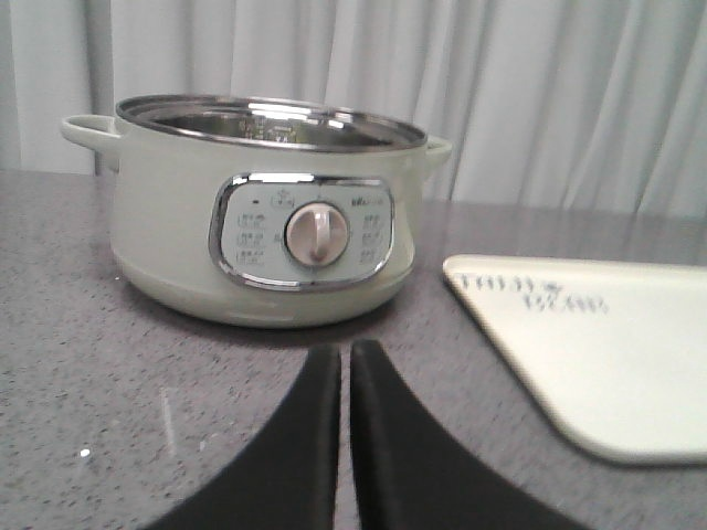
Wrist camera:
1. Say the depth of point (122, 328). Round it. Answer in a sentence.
In camera coordinates, point (122, 328) has a depth of 37 cm.
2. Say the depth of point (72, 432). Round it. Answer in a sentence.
In camera coordinates, point (72, 432) has a depth of 28 cm.
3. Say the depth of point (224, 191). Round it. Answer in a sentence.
In camera coordinates, point (224, 191) has a depth of 33 cm.
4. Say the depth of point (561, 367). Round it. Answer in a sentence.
In camera coordinates, point (561, 367) has a depth of 38 cm.
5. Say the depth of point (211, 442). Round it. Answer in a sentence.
In camera coordinates, point (211, 442) has a depth of 28 cm.
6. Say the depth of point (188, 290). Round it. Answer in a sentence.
In camera coordinates, point (188, 290) has a depth of 35 cm.
